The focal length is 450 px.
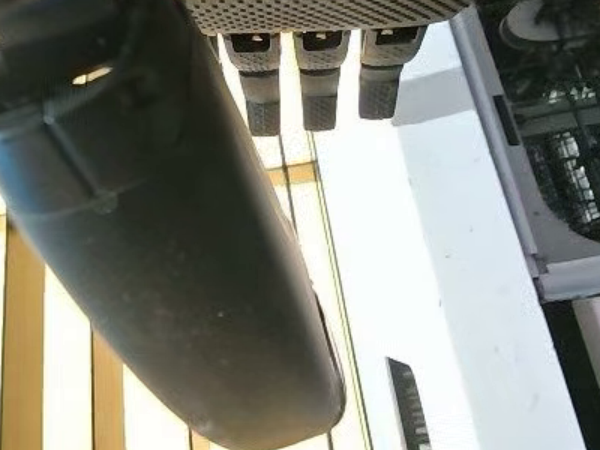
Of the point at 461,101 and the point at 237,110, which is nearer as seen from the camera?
the point at 237,110

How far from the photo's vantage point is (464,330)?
19.3 cm

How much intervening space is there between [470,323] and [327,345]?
0.390ft

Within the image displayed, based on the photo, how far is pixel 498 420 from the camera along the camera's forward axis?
0.593 ft

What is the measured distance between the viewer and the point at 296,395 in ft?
0.286

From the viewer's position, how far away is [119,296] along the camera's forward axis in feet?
0.209

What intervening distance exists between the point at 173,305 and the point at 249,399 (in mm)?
28

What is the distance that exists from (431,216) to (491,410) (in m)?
0.081

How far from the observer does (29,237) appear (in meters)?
0.059

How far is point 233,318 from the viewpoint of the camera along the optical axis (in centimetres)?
7.1

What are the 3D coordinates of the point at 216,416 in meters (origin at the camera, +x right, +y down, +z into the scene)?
(-0.015, 0.035, 0.084)

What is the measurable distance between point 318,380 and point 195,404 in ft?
0.078

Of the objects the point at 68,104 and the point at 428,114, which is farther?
the point at 428,114

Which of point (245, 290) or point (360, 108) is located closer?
point (245, 290)

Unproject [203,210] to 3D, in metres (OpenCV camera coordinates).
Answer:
(-0.013, -0.002, 0.060)

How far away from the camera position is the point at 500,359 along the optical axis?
188 millimetres

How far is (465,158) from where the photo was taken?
21.8 centimetres
